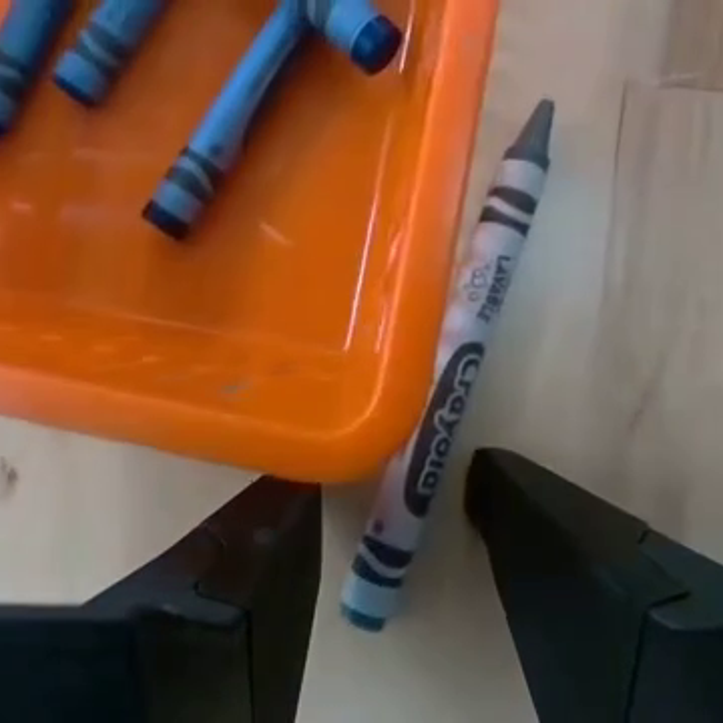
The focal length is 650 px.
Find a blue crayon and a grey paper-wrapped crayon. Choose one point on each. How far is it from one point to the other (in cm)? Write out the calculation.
Blue crayon: at (25, 57), depth ≈ 11.3 cm
Grey paper-wrapped crayon: at (414, 472), depth ≈ 10.1 cm
Offset in the image plane ≈ 9.7 cm
Depth offset = 11.3 - 10.1 = 1.2 cm
Total distance = sqrt(offset in the image plane^2 + depth offset^2) = sqrt(9.7^2 + 1.2^2) = 9.8 cm
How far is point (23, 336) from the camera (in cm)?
8.0
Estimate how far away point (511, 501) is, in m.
0.09
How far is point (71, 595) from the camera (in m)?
0.11
